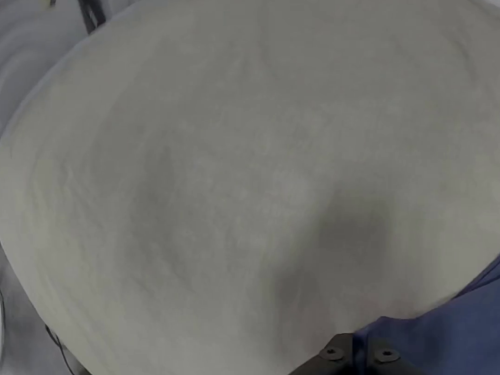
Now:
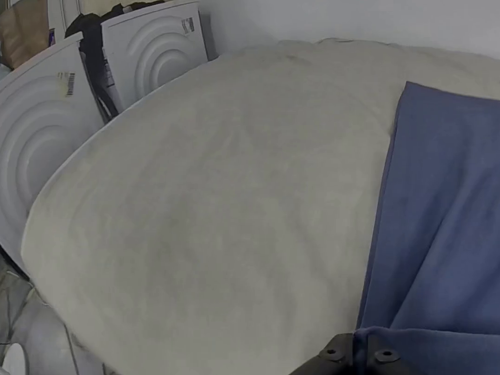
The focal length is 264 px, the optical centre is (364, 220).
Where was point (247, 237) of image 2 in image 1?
[261, 236]
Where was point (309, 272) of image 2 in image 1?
[351, 306]
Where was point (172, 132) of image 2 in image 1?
[162, 51]
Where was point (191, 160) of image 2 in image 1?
[183, 93]
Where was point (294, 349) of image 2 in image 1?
out of view
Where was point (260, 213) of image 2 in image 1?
[280, 198]
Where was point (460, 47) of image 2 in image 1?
out of view
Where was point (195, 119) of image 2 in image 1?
[193, 35]
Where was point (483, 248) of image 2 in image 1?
out of view
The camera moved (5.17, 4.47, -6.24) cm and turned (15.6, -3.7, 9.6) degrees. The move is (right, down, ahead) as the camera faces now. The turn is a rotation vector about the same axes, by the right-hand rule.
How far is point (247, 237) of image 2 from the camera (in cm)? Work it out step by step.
In image 1: (261, 236)
Lens distortion: too large to triangulate
Depth by eye ≈ 20.5 cm
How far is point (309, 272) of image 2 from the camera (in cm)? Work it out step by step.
In image 1: (351, 306)
Lens distortion: small
Without the rotation = (351, 306) rotated by (-15.6, 3.7, -9.6) degrees = (391, 395)
Parallax in y = 395 - 272 = 123 px
Pixels from centre = 395 - 220 = 175 px
Depth = (focal length · move down - pixels from centre · move ahead) / parallax = (264 · 4.47 - 175 · (-6.24)) / 123 = (1180.08 - (-1092)) / 123 = 2272.08 / 123 = 18.5 cm
